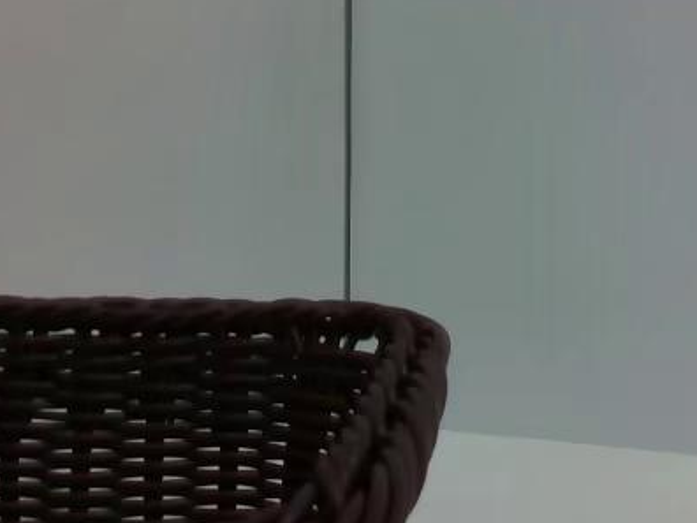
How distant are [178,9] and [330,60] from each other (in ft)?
0.310

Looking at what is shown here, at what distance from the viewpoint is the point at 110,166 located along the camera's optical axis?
0.659 m

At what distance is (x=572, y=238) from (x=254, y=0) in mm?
224

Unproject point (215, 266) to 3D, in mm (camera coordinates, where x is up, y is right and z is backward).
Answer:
(-3, -81, -658)

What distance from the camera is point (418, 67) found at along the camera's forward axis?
0.585 metres

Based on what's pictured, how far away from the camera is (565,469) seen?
592mm

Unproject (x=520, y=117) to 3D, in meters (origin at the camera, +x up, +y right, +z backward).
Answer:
(0.079, 0.094, -0.576)

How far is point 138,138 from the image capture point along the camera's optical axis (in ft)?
2.127

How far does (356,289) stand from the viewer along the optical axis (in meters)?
0.637

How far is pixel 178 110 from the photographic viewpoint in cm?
63.6

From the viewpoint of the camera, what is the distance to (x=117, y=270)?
679 mm

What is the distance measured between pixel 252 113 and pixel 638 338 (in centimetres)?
25.6

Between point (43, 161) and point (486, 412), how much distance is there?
0.312 m

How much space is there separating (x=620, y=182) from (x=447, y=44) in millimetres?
120

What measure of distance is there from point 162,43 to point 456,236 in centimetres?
20.5

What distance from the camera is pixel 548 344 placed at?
610mm

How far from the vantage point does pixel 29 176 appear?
67.6 cm

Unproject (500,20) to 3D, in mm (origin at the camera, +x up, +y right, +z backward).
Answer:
(130, 82, -564)
